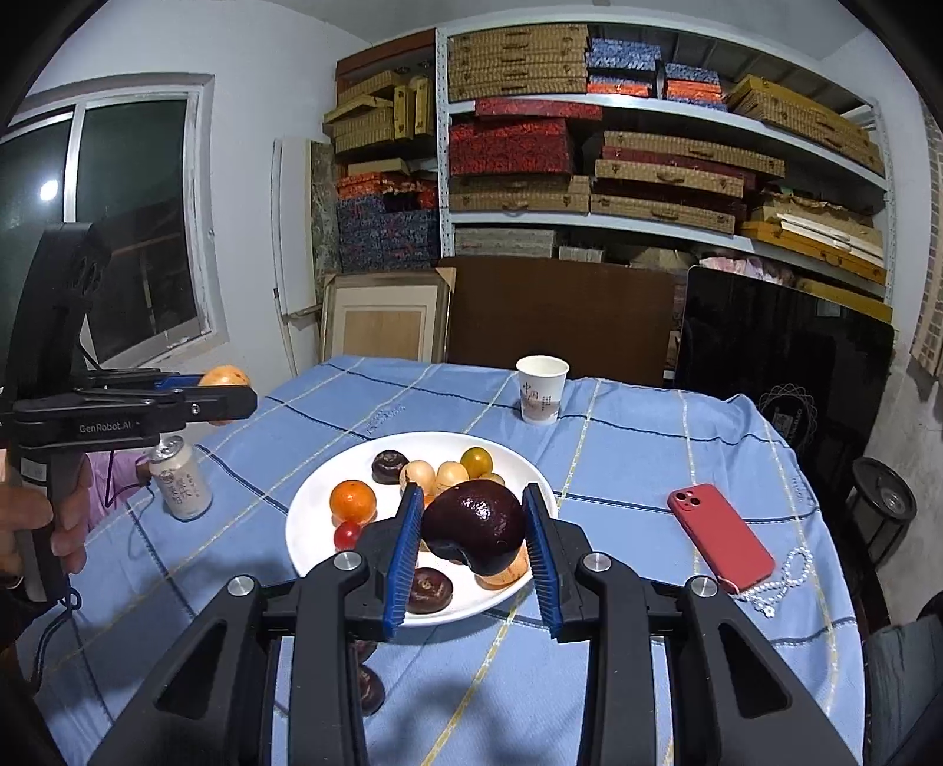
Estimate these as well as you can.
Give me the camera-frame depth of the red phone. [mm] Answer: ~288 millimetres
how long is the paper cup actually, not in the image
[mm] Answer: ~99 millimetres
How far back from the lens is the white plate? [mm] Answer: ~327 millimetres
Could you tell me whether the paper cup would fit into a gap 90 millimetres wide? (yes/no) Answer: yes
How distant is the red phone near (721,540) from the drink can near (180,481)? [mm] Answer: ~592 millimetres
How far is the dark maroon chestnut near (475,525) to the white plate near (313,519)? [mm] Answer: ~287 millimetres
